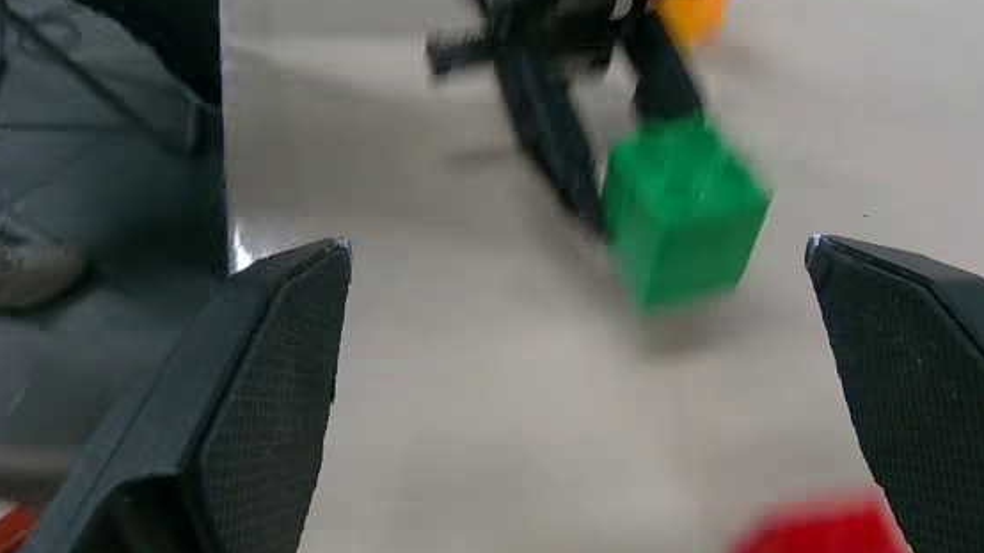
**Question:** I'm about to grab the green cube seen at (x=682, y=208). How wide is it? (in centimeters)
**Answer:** About 4.8 centimetres.

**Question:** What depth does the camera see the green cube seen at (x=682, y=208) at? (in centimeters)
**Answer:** About 19.3 centimetres.

